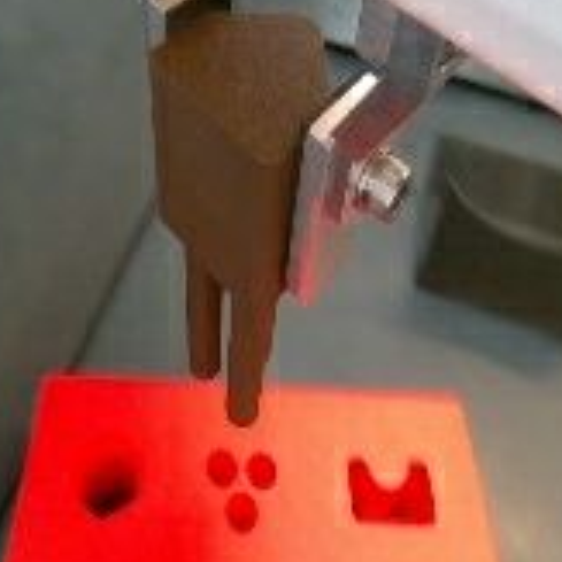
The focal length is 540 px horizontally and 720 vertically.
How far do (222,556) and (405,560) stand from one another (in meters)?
0.09

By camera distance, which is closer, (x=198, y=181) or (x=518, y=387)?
(x=198, y=181)

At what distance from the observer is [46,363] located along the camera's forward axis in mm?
320

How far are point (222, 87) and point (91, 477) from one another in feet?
0.68

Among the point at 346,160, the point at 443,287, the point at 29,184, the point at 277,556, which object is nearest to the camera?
the point at 346,160

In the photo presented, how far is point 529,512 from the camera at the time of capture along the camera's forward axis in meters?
0.34

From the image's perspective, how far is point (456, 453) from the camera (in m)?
0.29

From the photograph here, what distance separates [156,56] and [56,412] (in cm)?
19.6

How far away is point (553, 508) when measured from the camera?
0.34 m

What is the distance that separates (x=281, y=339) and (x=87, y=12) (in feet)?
0.78

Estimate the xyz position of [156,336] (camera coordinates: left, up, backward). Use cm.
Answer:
(8.6, -2.9, -36.6)

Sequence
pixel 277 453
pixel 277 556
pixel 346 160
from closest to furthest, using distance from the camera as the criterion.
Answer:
pixel 346 160, pixel 277 556, pixel 277 453

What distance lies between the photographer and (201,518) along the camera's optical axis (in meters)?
0.25

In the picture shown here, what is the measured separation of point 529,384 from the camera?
0.39m

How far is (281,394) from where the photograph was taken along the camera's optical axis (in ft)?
0.97

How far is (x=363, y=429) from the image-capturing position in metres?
0.29

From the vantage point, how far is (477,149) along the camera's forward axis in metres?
0.46

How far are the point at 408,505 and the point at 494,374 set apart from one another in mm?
132

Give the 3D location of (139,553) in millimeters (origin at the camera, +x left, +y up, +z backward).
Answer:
(65, -94, -240)

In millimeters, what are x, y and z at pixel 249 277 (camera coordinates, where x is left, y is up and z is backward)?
(7, 1, -125)

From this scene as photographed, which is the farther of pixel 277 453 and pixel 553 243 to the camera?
pixel 553 243

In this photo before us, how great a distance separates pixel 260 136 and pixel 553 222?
413 millimetres

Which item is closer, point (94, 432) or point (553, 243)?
point (94, 432)
